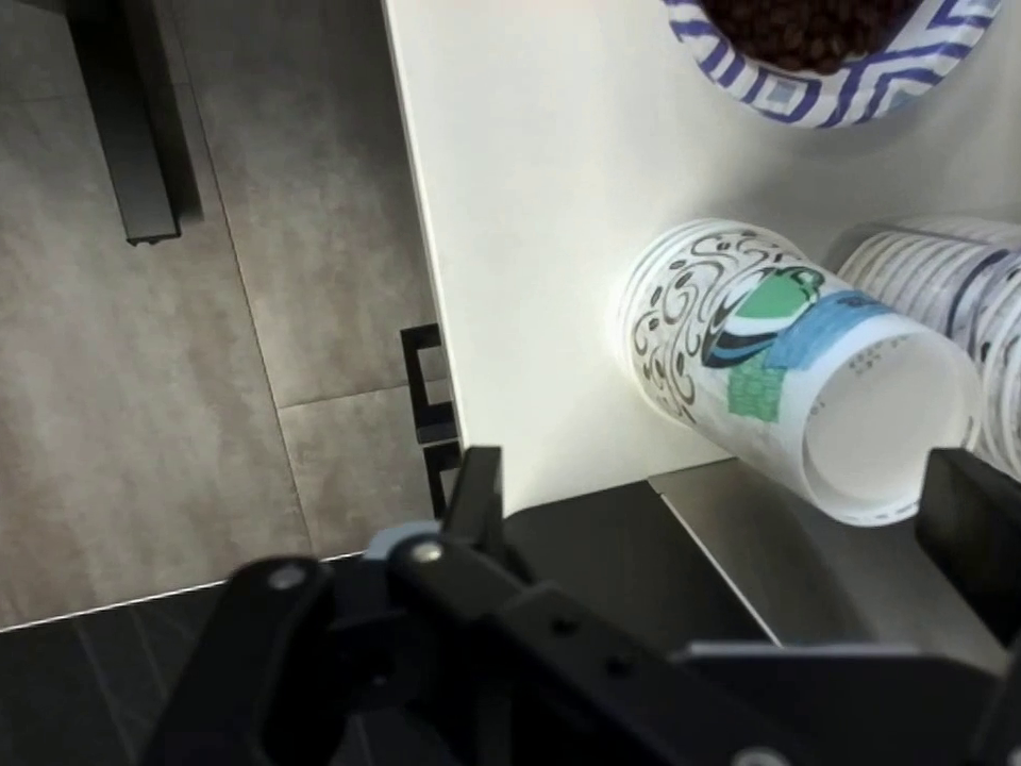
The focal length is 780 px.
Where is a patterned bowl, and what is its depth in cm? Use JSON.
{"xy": [808, 99], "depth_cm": 28.7}
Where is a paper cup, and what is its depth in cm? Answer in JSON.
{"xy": [823, 386], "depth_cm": 21.7}
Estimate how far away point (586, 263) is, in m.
0.330
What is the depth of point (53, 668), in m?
1.259
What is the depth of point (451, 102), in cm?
29.7
